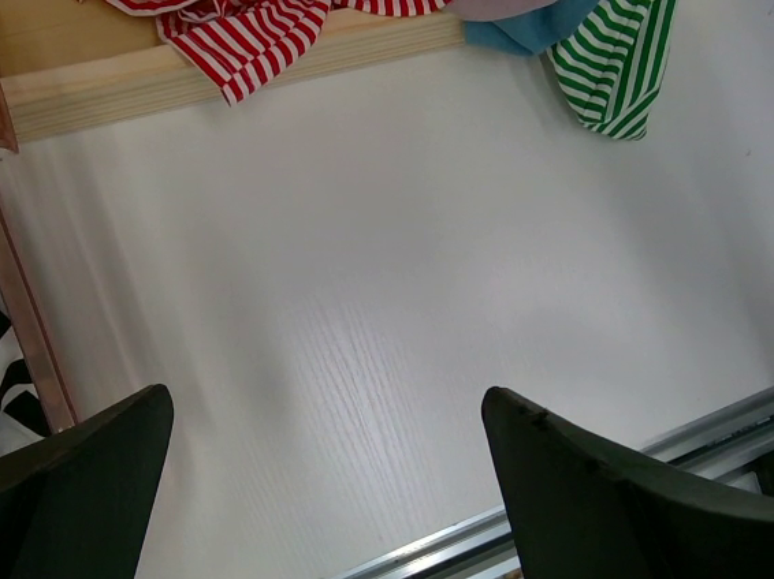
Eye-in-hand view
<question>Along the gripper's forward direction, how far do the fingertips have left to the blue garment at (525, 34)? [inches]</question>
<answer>It's 11.7 in.</answer>
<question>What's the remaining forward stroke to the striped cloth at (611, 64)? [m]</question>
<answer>Something like 0.307 m.</answer>
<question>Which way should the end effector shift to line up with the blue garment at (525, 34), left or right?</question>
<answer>I'm going with right.</answer>
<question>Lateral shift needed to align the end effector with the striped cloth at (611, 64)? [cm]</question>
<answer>That's 19.4 cm right.</answer>
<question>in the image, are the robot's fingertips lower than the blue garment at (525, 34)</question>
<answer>Yes.</answer>
